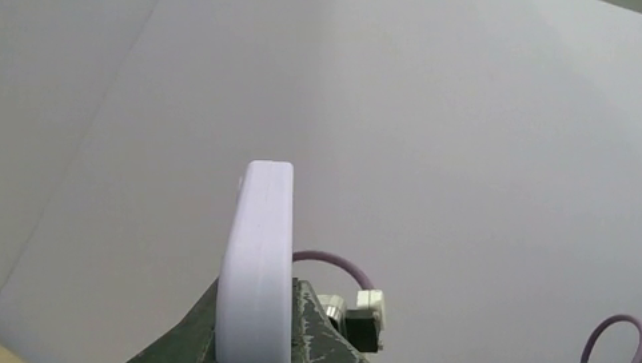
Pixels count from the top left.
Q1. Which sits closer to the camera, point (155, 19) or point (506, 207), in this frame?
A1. point (506, 207)

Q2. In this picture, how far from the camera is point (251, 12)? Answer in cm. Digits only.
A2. 92.9

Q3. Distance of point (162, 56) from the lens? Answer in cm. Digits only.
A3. 94.2

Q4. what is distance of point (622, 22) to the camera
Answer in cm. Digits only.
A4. 83.6

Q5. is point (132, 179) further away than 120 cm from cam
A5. no

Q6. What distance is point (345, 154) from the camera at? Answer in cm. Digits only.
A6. 87.0

